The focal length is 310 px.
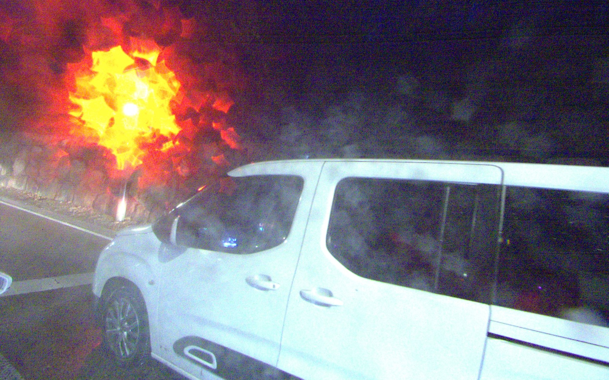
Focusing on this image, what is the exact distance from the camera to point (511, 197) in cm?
135

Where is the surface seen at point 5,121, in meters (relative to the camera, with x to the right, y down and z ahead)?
(-22.34, -5.54, 23.25)

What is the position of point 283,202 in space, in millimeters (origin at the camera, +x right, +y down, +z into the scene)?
(-146, 22, 2001)

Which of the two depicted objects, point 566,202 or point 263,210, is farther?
point 263,210

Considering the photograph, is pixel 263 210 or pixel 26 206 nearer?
pixel 263 210

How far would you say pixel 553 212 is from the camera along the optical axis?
127 cm

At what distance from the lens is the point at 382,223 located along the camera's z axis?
5.17 feet

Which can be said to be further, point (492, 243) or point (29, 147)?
point (29, 147)

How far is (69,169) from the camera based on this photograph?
11188 mm

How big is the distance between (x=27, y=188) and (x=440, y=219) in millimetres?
15990

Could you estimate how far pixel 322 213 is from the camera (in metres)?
1.74

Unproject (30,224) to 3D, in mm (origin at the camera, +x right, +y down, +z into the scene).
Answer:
(-6618, 616, 7524)

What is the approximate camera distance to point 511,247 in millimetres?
1290

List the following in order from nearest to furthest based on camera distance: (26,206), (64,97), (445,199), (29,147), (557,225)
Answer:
(557,225) → (445,199) → (26,206) → (29,147) → (64,97)

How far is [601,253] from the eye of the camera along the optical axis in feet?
3.91

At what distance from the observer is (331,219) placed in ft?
5.66

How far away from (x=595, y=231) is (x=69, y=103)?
2564 cm

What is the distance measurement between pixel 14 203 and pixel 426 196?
537 inches

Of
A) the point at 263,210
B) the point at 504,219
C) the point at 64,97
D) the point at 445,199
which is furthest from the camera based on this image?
the point at 64,97

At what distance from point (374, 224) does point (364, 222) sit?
6 centimetres

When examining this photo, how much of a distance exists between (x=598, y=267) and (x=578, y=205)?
0.23 metres

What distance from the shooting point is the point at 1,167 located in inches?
551

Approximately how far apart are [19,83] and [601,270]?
3149 centimetres
